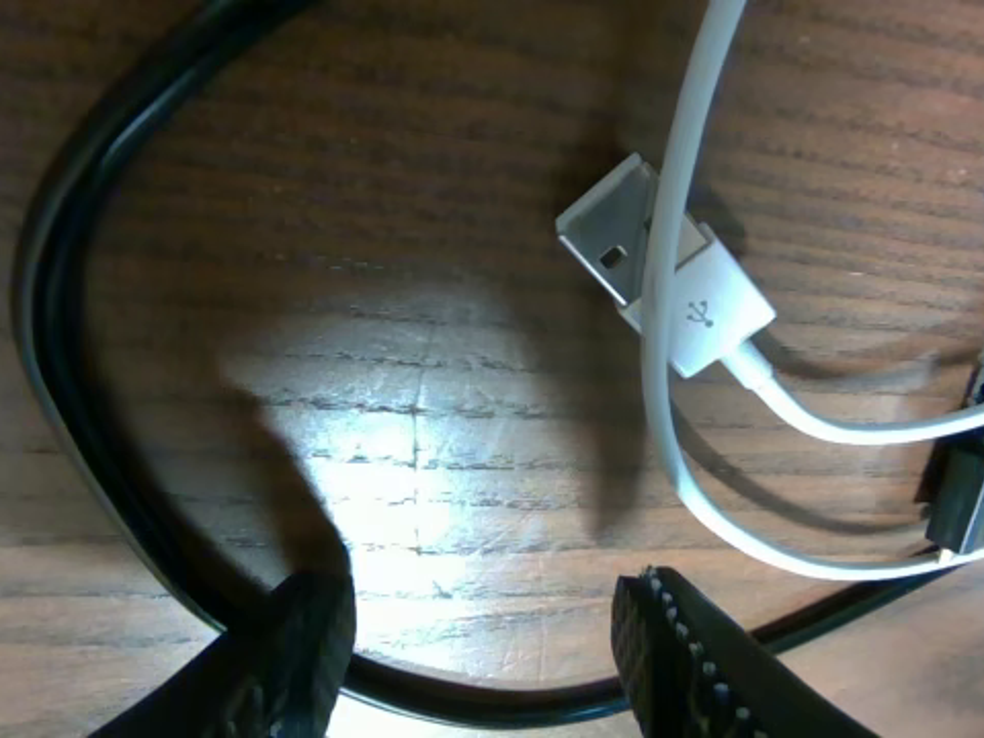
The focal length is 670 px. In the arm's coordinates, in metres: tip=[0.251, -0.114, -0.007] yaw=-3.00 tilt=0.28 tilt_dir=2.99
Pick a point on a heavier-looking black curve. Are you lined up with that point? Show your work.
Heavier-looking black curve: at (68, 406)
Spot straight below the gripper: (467, 570)
Error right in the image ≈ -0.044 m
Error up in the image ≈ 0.038 m
Image right, in the arm's axes = (cos(yaw), sin(yaw)) = (cos(-3.00), sin(-3.00)) = (-0.990, -0.141)
Image up, in the arm's axes = (-sin(yaw), cos(yaw)) = (0.141, -0.990)
Move = error right × image right + error up × image up = -0.044 × (-0.990, -0.141) + 0.038 × (0.141, -0.990) = (0.049, -0.031) m
Target = tip + move = (0.251, -0.114) + (0.049, -0.031) = (0.300, -0.145) m
Length of the move = √(0.049² + (-0.031)²) = 0.058 m
Lined up (within 0.02 m)? 0.058 ≥ 0.02, so no
